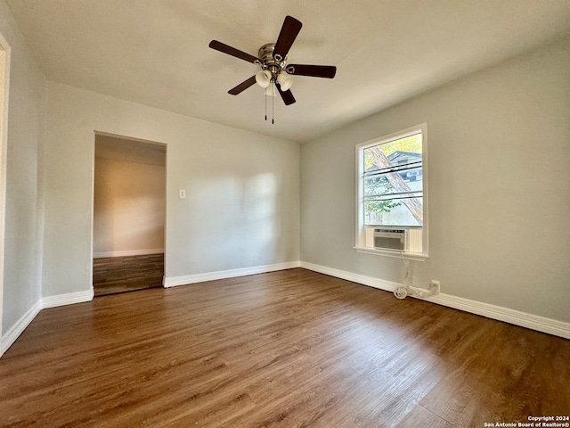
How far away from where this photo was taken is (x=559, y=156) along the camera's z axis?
6.24 ft

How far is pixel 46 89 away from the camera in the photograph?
2516 millimetres

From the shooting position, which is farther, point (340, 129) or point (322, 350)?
point (340, 129)

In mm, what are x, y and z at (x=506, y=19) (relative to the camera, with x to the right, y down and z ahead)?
(1698, -1493, 1712)

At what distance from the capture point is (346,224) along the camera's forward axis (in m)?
3.74

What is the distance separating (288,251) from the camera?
14.8 ft

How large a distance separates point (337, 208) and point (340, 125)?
1.39 m

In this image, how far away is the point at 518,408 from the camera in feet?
3.81

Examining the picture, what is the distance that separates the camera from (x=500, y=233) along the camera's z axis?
2.19m

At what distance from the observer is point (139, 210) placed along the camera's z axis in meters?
6.16

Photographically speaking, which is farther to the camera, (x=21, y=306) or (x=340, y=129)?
(x=340, y=129)

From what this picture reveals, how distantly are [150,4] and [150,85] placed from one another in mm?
1141

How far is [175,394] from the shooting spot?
1.25 m

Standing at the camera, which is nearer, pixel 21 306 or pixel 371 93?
pixel 21 306

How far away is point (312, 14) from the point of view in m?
1.68

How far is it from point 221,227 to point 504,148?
3.65m

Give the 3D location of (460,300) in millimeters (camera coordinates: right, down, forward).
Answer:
(1909, 933, 2422)

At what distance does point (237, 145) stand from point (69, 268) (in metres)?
2.80

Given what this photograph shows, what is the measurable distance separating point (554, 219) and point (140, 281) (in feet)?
16.2

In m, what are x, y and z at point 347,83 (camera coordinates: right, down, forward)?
(0.72, -1.49, 2.55)

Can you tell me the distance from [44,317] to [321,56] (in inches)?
147

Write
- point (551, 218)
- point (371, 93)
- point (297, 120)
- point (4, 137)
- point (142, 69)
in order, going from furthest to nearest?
1. point (297, 120)
2. point (371, 93)
3. point (142, 69)
4. point (551, 218)
5. point (4, 137)

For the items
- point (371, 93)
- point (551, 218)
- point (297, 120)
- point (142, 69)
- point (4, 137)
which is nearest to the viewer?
point (4, 137)
